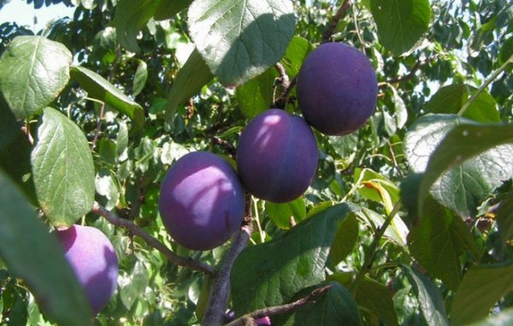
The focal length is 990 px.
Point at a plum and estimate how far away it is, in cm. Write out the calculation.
Location: (201, 201)
Edges: (201, 151), (202, 249)
Size in pixels = √((202 − 201)² + (249 − 151)²) = 98 px
Actual size ≈ 5.0 cm
Depth = focal length × actual size / size in pixels = 990 × 5.0 / 98 = 50.5 cm
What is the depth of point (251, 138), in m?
0.51
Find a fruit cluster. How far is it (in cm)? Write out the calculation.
Location: (268, 151)
Edges: (171, 234), (371, 65)
Size in pixels = √((371 − 171)² + (234 − 65)²) = 262 px
Actual size ≈ 13.5 cm
Depth = focal length × actual size / size in pixels = 990 × 13.5 / 262 = 51.0 cm
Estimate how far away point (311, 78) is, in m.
0.51
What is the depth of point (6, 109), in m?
0.46
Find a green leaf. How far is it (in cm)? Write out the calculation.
Location: (285, 263)
Edges: (233, 304), (355, 207)
Size in pixels = √((355 − 233)² + (304 − 207)²) = 156 px
Actual size ≈ 7.6 cm
Depth = focal length × actual size / size in pixels = 990 × 7.6 / 156 = 48.2 cm
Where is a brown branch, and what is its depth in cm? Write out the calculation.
Location: (152, 241)
Edges: (92, 206), (212, 275)
Size in pixels = √((212 − 92)² + (275 − 206)²) = 138 px
Actual size ≈ 6.9 cm
Depth = focal length × actual size / size in pixels = 990 × 6.9 / 138 = 49.5 cm
